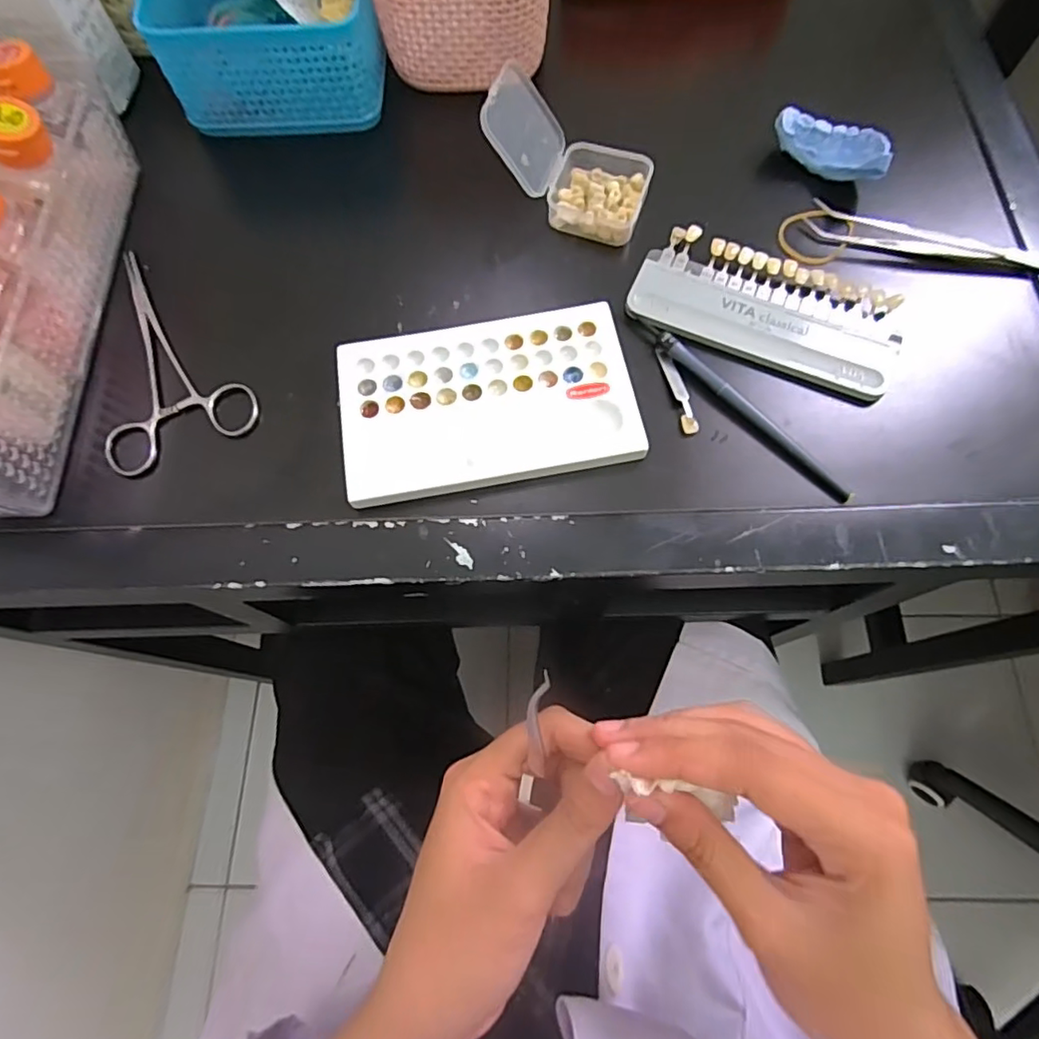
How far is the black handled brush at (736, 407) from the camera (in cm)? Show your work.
Opposite edges: (637, 321), (849, 498)
Real size parallel to the image plane ≈ 14.7 cm
Apparent size = sqrt((849 - 637)^2 + (498 - 321)^2) = 276 px
Focal length ≈ 590 px
Depth = focal length * real size / apparent size = 590 * 14.7 / 276 = 31.4 cm
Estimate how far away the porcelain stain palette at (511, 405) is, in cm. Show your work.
Opposite edges: (340, 428), (631, 379)
Real size parallel to the image plane ≈ 15.7 cm
Apparent size = sqrt((631 - 340)^2 + (428 - 379)^2) = 295 px
Depth = focal length * real size / apparent size = 590 * 15.7 / 295 = 31.4 cm
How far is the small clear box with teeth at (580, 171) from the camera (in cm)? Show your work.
Opposite edges: (481, 108), (639, 218)
Real size parallel to the image plane ≈ 11.1 cm
Apparent size = sqrt((639 - 481)^2 + (218 - 108)^2) = 193 px
Depth = focal length * real size / apparent size = 590 * 11.1 / 193 = 33.9 cm
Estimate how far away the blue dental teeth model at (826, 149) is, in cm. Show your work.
Opposite edges: (774, 131), (892, 162)
Real size parallel to the image plane ≈ 7.4 cm
Apparent size = sqrt((892 - 774)^2 + (162 - 131)^2) = 122 px
Depth = focal length * real size / apparent size = 590 * 7.4 / 122 = 35.8 cm
